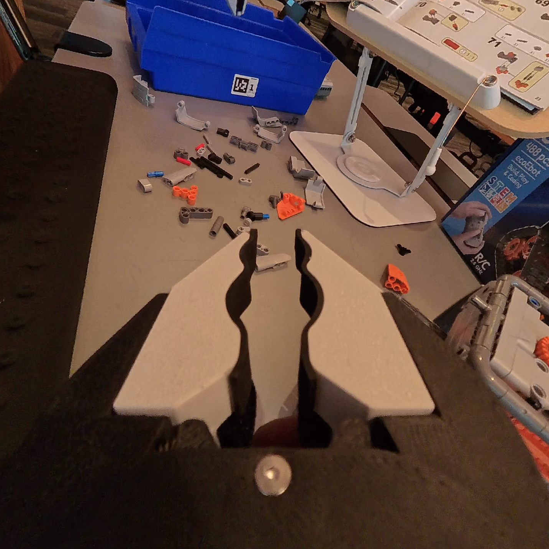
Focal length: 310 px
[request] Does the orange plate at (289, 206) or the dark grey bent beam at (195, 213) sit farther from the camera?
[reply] the orange plate
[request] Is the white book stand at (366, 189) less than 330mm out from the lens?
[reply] no
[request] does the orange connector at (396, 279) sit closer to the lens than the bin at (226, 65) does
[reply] yes
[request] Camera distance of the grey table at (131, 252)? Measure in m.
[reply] 0.25m
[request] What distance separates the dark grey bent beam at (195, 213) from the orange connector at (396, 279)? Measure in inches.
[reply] 8in
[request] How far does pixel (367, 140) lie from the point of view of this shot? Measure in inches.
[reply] 23in
